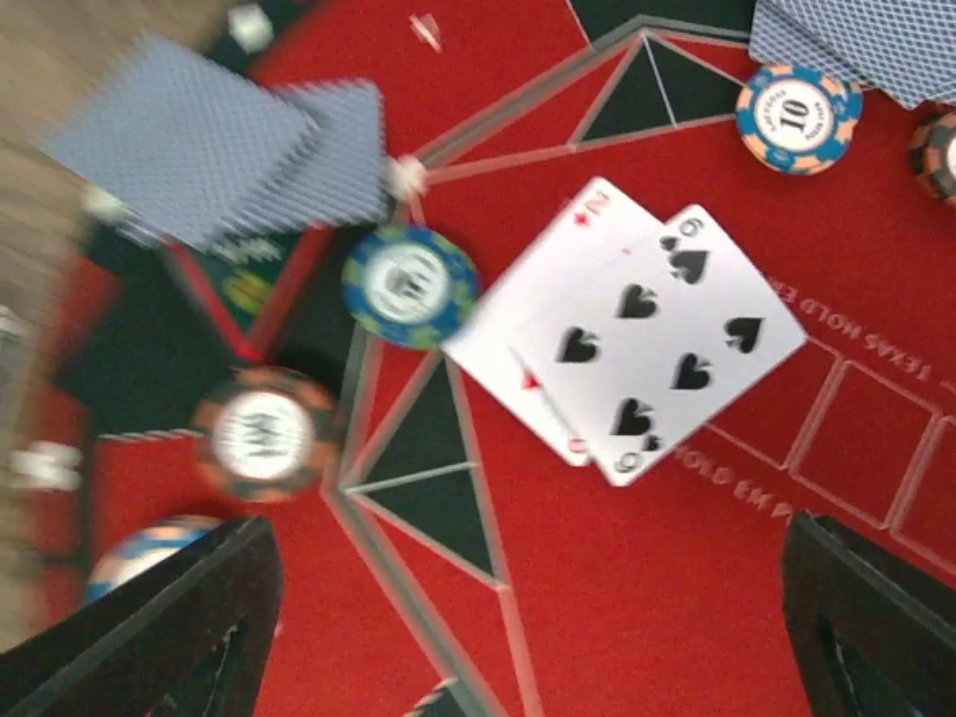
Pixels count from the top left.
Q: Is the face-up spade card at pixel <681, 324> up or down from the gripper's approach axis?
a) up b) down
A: b
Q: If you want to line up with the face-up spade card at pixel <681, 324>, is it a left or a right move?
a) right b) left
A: a
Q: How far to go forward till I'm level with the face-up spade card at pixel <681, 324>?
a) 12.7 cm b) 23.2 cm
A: a
